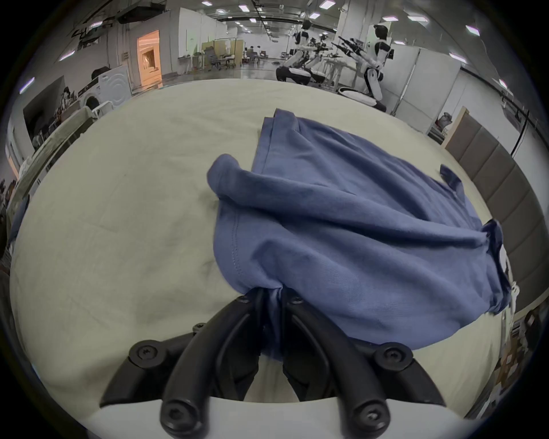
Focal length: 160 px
depth to the surface at (174, 327) (inches):
2.8
the surface at (373, 252) vs the surface at (171, 221) farther:
surface at (373, 252)
true distance the surface at (161, 323) to the surface at (415, 238) (inches):
10.3
viewer distance to the surface at (161, 323) (inches):
2.8
the surface at (415, 238) distance to camera (inches):
6.0
farther from lens, the surface at (360, 253) or the surface at (199, 311):
surface at (360, 253)
